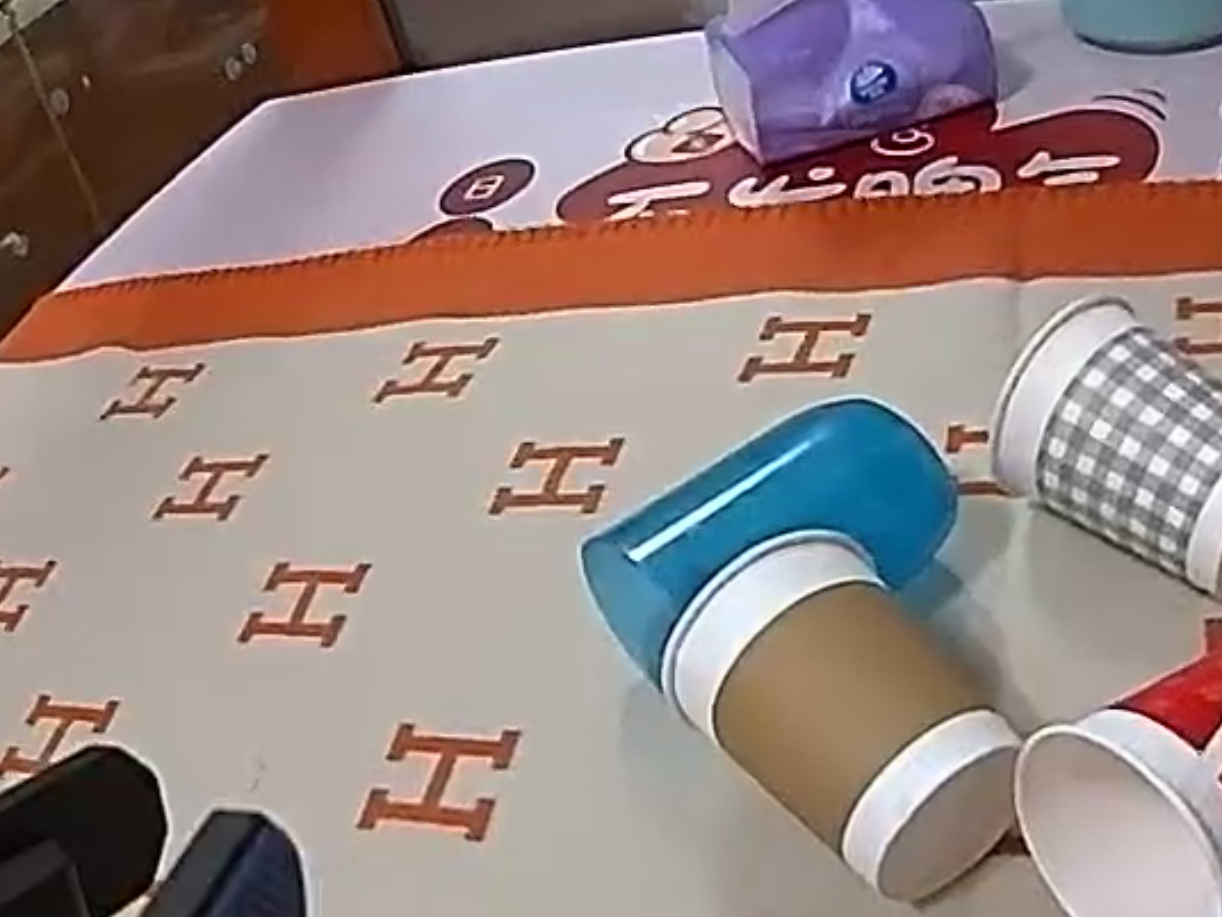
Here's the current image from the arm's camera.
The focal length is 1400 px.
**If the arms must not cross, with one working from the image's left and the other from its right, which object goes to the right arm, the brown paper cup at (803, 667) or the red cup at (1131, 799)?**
the red cup

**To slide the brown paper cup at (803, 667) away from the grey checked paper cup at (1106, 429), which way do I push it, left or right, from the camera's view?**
left

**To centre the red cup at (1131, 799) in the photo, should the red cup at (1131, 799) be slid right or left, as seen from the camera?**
left

